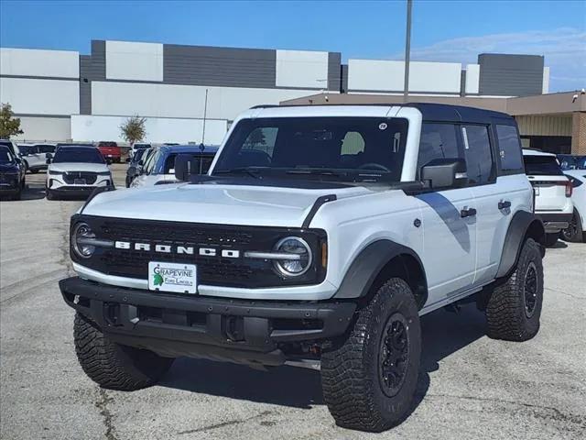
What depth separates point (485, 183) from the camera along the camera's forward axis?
6355mm

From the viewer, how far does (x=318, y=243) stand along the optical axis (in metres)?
3.99

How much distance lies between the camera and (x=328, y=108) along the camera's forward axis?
586 centimetres

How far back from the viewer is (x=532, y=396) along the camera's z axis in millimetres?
5348

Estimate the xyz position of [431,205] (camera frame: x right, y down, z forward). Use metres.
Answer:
(0.98, -0.10, 5.22)

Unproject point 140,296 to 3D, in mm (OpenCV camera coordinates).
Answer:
(-899, 451, 4340)

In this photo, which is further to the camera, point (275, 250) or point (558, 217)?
point (558, 217)

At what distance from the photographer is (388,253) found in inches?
173

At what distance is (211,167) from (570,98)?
3366cm

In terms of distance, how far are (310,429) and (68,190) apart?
18.5 meters

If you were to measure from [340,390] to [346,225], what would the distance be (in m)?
0.96

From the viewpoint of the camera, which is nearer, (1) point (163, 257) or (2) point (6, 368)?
(1) point (163, 257)

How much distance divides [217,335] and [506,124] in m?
4.26

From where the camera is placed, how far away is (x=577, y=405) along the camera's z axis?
5.16 metres

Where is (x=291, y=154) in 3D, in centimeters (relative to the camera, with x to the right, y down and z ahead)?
(-1, -51, 570)

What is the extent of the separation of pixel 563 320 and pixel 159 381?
4.46 m

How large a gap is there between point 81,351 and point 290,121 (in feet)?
7.80

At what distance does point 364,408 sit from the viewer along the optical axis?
4.33 metres

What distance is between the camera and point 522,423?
480cm

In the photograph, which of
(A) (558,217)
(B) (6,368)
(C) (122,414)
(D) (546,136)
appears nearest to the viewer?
(C) (122,414)

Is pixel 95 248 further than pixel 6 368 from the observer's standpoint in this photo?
No

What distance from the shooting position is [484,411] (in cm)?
503

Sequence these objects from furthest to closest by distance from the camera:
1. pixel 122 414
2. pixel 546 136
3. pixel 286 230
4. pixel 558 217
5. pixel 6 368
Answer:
pixel 546 136
pixel 558 217
pixel 6 368
pixel 122 414
pixel 286 230
